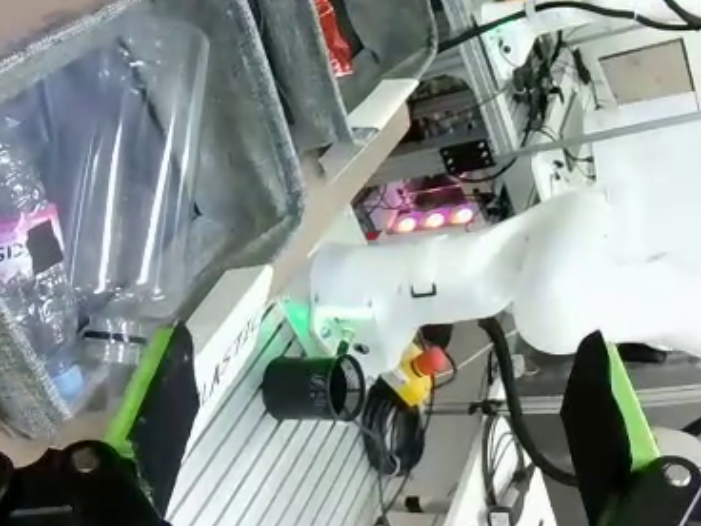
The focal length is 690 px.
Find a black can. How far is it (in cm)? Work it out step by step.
Pixel: (301, 389)
Edge pixels: (263, 387), (364, 387)
Size in pixels = 364 - 263 = 101 px
Real size ≈ 12.6 cm
Distance from the camera = focal length * real size / size in pixels = 690 * 12.6 / 101 = 86.1 cm
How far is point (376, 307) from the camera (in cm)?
88.7
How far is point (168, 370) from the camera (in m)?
0.131
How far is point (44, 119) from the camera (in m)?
0.451
